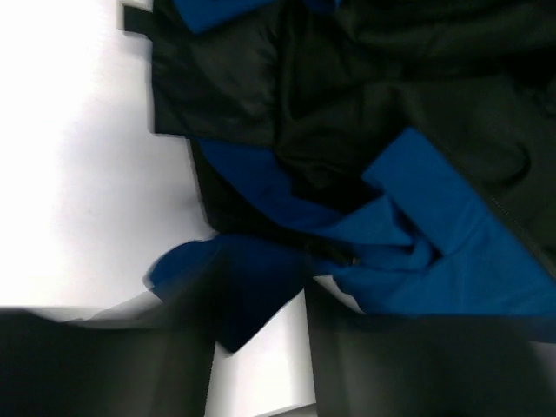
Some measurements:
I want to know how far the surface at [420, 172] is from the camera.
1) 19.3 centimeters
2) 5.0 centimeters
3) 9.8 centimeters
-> 1) 19.3 centimeters
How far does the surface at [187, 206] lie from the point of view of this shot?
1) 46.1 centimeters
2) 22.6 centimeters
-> 2) 22.6 centimeters
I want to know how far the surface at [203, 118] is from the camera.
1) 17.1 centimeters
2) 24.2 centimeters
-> 1) 17.1 centimeters
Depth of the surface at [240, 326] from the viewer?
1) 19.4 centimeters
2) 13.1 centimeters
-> 2) 13.1 centimeters
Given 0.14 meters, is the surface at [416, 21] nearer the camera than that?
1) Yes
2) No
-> 2) No
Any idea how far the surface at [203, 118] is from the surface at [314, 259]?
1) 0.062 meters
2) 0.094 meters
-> 2) 0.094 meters
